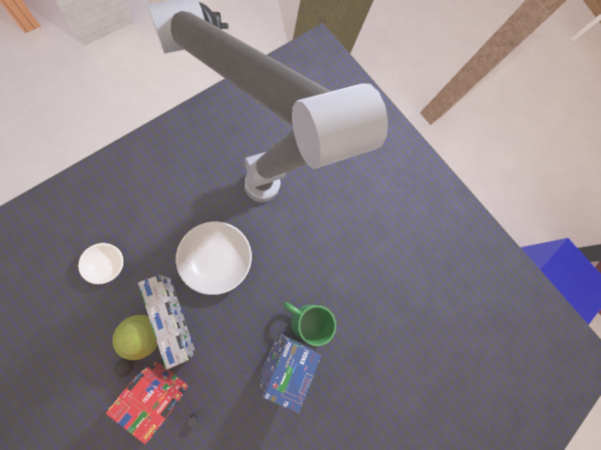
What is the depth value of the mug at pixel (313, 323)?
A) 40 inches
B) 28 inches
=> B
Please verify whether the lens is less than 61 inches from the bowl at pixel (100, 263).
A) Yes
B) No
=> A
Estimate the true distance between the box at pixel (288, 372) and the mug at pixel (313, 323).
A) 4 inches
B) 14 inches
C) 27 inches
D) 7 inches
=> D
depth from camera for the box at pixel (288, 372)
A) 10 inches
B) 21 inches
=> B
